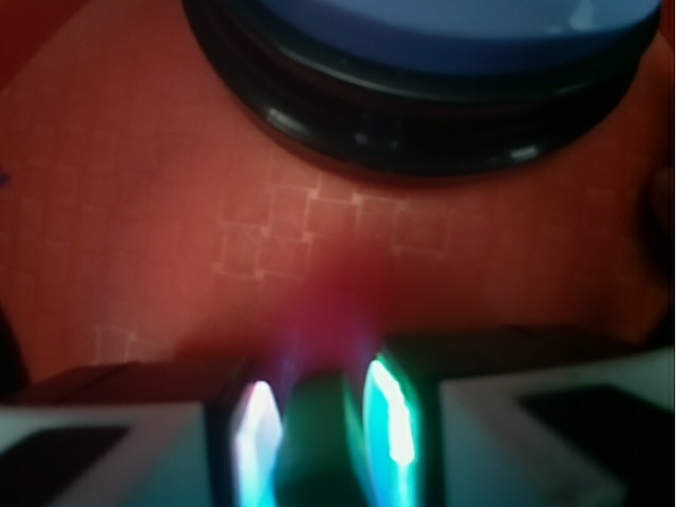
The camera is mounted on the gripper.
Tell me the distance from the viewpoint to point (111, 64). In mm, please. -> Approximately 68 mm.
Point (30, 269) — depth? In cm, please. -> Estimated at 7.0 cm.
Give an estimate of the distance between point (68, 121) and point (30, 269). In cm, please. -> About 3.2 cm apart.
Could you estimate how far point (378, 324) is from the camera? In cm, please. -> Point (378, 324) sits about 6.4 cm away.
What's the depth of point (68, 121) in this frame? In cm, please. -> Estimated at 6.9 cm.
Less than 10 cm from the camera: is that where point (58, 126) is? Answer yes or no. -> yes
